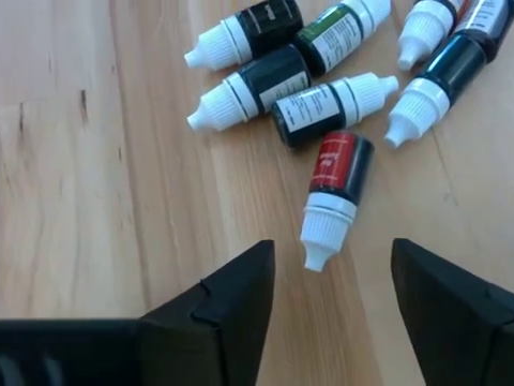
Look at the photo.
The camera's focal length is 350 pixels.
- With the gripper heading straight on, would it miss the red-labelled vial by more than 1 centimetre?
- yes
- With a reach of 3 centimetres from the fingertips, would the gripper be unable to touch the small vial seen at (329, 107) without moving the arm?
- yes
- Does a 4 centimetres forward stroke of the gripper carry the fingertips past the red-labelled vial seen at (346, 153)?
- yes
